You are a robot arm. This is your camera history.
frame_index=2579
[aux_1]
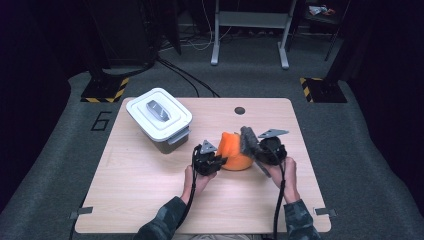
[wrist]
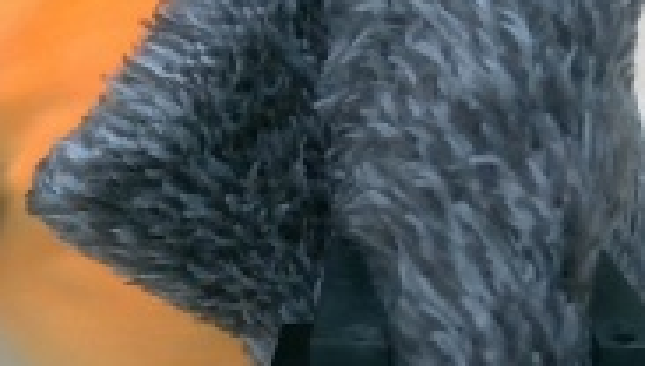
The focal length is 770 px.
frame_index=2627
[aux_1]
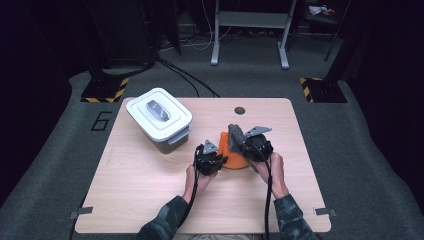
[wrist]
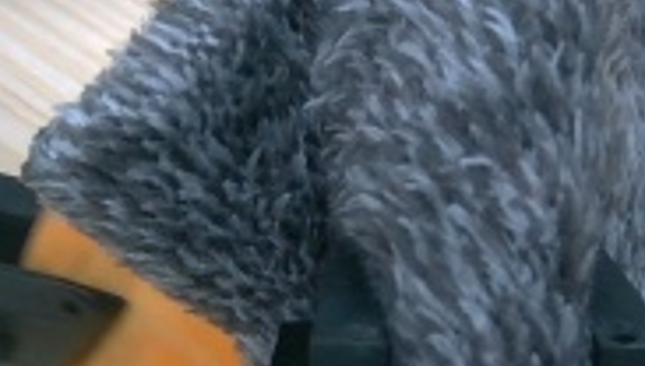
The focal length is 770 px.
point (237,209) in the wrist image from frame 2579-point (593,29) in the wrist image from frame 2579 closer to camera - Point (593,29) in the wrist image from frame 2579.
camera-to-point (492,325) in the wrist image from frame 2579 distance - 7 centimetres.
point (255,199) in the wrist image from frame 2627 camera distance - 10 centimetres.
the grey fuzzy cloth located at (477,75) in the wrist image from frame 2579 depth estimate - 8 centimetres.
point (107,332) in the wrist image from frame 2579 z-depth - 14 centimetres.
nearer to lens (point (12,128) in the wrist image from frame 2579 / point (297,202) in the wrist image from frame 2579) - Point (297,202) in the wrist image from frame 2579.
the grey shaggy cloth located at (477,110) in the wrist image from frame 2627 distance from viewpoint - 8 centimetres.
